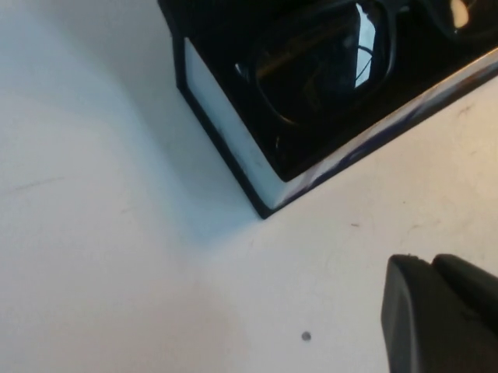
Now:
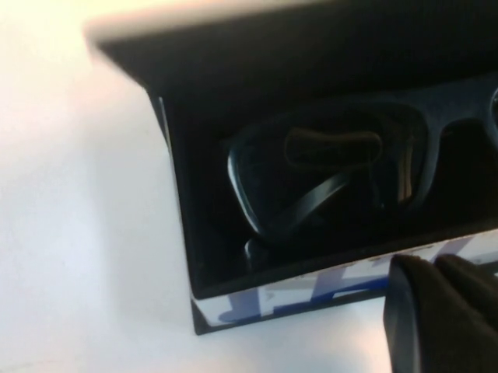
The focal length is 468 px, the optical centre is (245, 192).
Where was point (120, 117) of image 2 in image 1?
out of view
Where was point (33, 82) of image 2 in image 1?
out of view
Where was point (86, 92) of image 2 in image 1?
out of view
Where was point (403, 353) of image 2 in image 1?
on the gripper
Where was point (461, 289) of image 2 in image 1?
on the gripper
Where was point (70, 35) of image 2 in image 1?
out of view
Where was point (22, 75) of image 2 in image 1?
out of view
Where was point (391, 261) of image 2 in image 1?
on the gripper
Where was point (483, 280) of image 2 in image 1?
on the gripper
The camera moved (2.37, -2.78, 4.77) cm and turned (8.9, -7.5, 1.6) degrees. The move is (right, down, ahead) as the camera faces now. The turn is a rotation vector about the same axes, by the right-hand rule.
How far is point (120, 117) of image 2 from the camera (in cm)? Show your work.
In image 1: out of view, so can't triangulate
Estimated depth ≈ 19.2 cm
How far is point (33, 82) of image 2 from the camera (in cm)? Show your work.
In image 1: out of view, so can't triangulate
Estimated depth ≈ 20.4 cm
